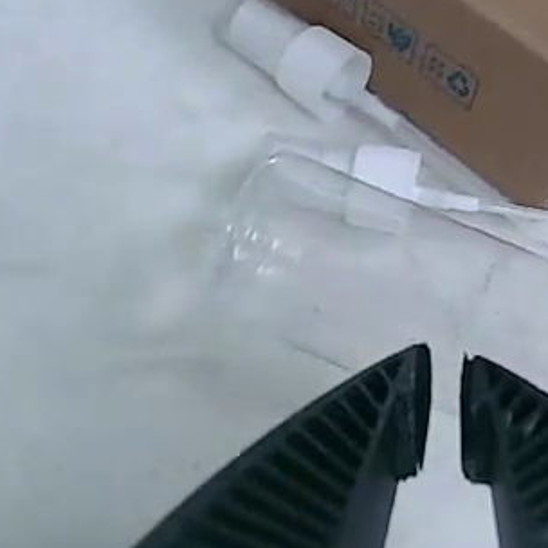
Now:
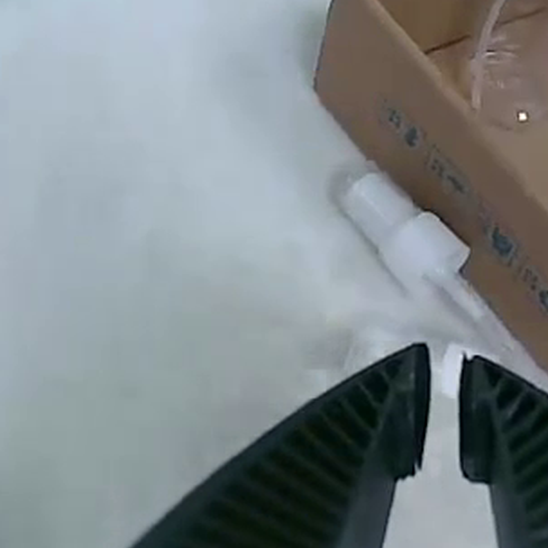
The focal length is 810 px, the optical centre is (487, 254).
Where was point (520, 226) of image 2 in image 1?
[410, 10]
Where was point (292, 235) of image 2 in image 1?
[182, 79]
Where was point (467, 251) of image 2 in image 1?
[369, 60]
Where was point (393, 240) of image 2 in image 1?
[285, 61]
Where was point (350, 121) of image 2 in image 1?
out of view
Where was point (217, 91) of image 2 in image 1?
out of view
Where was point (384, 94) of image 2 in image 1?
out of view
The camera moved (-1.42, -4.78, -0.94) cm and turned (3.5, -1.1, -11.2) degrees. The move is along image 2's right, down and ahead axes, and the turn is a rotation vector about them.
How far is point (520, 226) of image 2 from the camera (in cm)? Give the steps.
In image 1: (410, 10)
Lens distortion: small
Corrected for the turn = (410, 10) rotated by (-3.5, 1.1, 11.2) degrees = (470, 54)
Disparity in y = 54 - 226 = -172 px
Pixels from centre = 54 - 254 = -200 px
Depth = (focal length * move down - pixels from centre * move ahead) / disparity = (810 * (-4.78) - (-200) * (-0.94)) / (-172) = (-3871.8 - 188) / (-172) = -4059.8 / (-172) = 23.6 cm
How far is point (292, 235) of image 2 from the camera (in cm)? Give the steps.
In image 1: (182, 79)
Lens distortion: small
Corrected for the turn = (182, 79) rotated by (-3.5, 1.1, 11.2) degrees = (238, 78)
Disparity in y = 78 - 235 = -157 px
Pixels from centre = 78 - 254 = -176 px
Depth = (focal length * move down - pixels from centre * move ahead) / disparity = (810 * (-4.78) - (-176) * (-0.94)) / (-157) = (-3871.8 - 165.44) / (-157) = -4037.24 / (-157) = 25.7 cm
